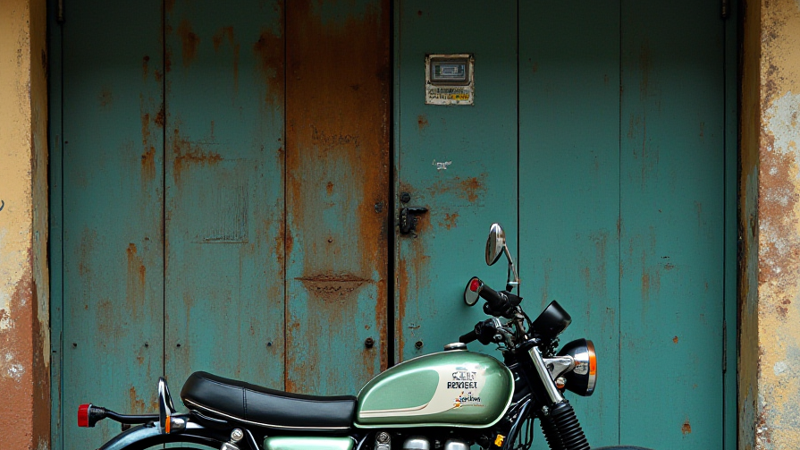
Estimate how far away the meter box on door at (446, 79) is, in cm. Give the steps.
Edges: (449, 54), (449, 105)
Physical span ~ 21.3 cm
Apparent span = 105 - 54 = 51 px
Focal length ~ 930 px
Distance from the camera = focal length * physical span / apparent span = 930 * 21.3 / 51 = 388.4 cm
